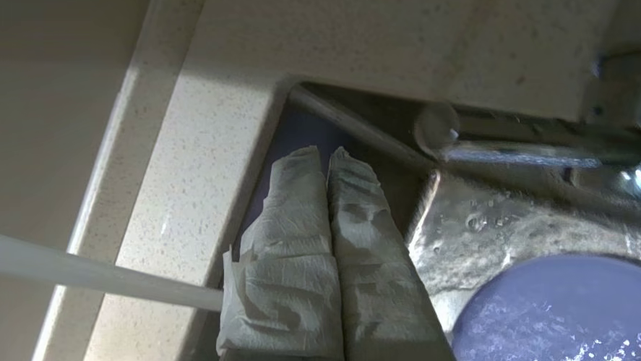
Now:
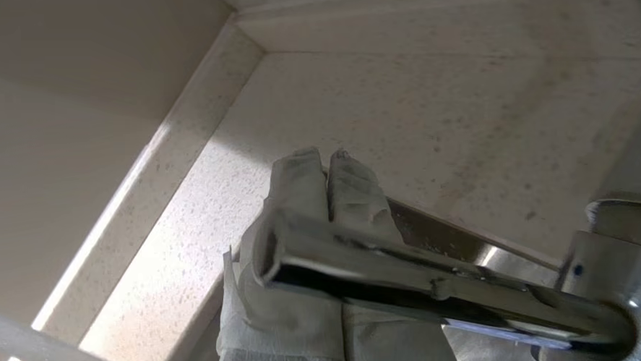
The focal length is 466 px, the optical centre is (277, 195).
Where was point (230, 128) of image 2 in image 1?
[199, 59]
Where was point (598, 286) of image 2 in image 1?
[617, 119]
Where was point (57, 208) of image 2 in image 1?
[49, 175]
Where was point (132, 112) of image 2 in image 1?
[97, 62]
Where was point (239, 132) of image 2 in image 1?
[210, 60]
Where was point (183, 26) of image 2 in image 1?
out of view
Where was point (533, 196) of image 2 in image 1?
[519, 64]
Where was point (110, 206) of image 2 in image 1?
[100, 161]
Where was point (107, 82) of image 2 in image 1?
[64, 36]
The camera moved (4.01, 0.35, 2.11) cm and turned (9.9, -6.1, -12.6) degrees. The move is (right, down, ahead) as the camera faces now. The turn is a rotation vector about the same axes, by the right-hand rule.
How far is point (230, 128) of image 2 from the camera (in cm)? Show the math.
In image 1: (199, 59)
Lens distortion: small
Without the rotation = (199, 59) rotated by (-9.9, 6.1, 12.6) degrees = (272, 136)
Disparity in x = 272 - 230 = 42 px
Pixels from centre = 272 - 277 = -5 px
Depth = (focal length * move right - pixels from centre * move ahead) / disparity = (466 * 4.01 - (-5) * 2.11) / 42 = (1868.66 - (-10.55)) / 42 = 1879.21 / 42 = 44.7 cm
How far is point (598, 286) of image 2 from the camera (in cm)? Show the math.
In image 1: (617, 119)
Lens distortion: small
Without the rotation = (617, 119) rotated by (-9.9, 6.1, 12.6) degrees = (700, 285)
Disparity in x = 700 - 598 = 102 px
Pixels from centre = 700 - 277 = 423 px
Depth = (focal length * move right - pixels from centre * move ahead) / disparity = (466 * 4.01 - 423 * 2.11) / 102 = (1868.66 - 892.53) / 102 = 976.13 / 102 = 9.6 cm
